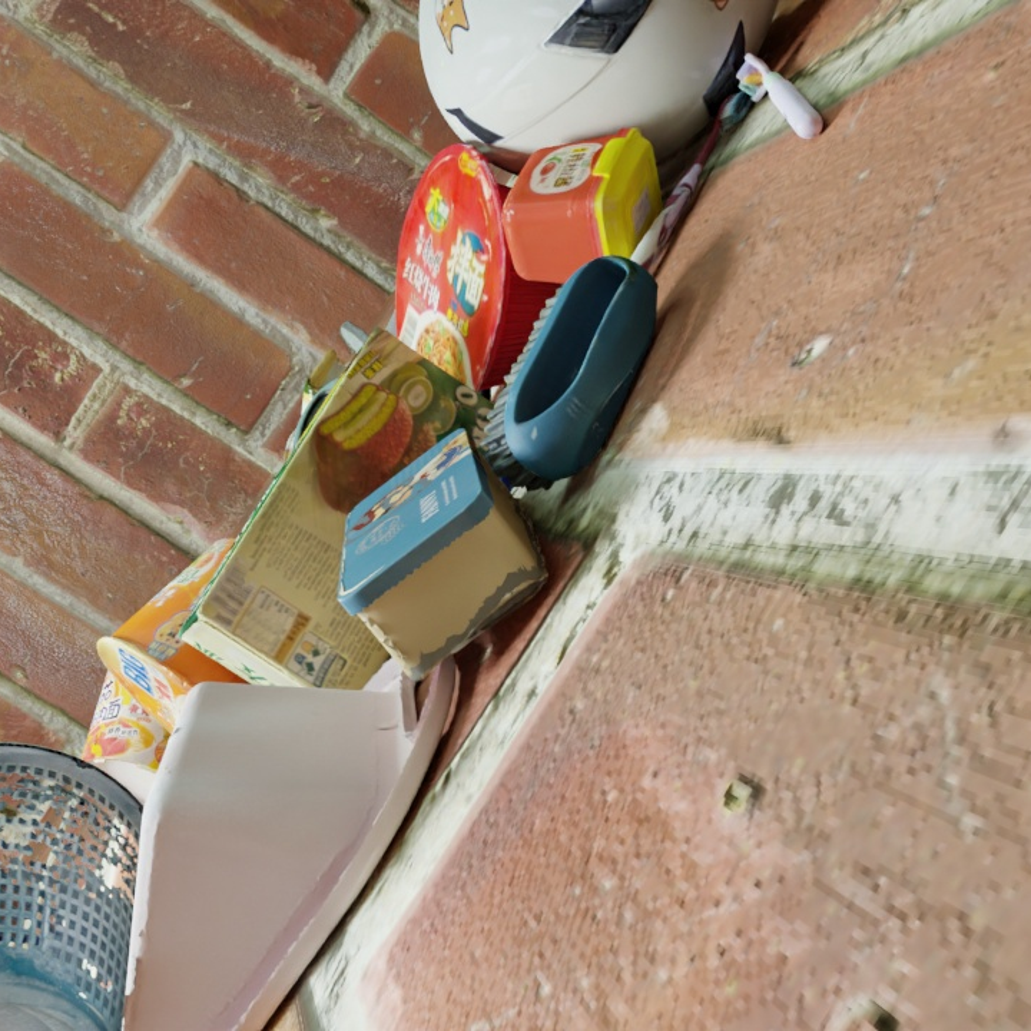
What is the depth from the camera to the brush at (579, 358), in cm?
65.9
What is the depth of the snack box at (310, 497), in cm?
83.6
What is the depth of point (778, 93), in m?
0.704
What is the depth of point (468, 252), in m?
0.903
